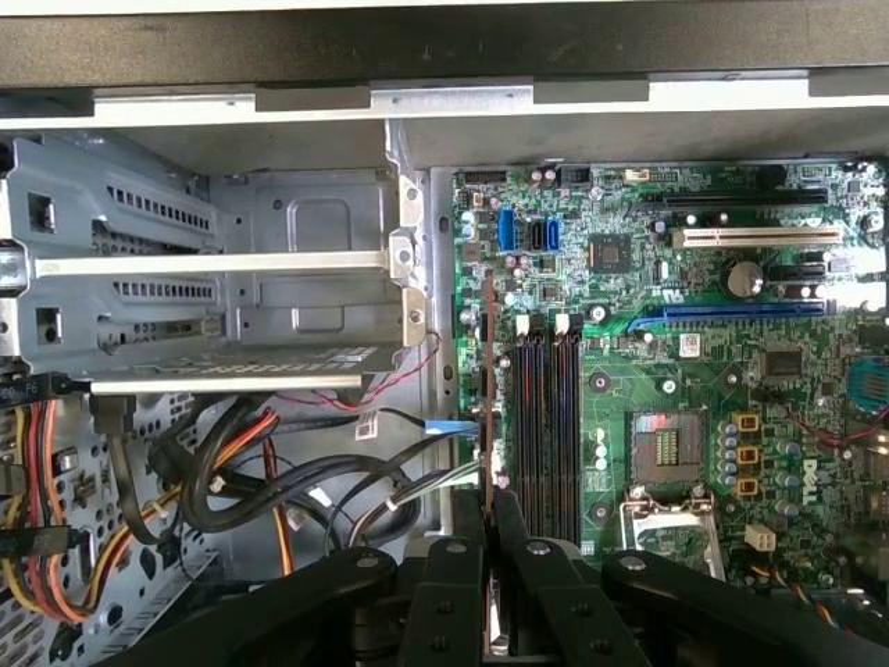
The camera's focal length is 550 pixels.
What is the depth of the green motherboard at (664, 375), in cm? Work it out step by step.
Real size ≈ 22.2 cm
Edge pixels: (460, 377), (848, 374)
Size in pixels = √((848 - 460)² + (377 - 374)²) = 388 px
Distance = focal length × real size / size in pixels = 550 × 22.2 / 388 = 31.5 cm
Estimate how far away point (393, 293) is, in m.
0.317
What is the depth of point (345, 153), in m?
0.267
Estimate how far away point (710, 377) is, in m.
0.309
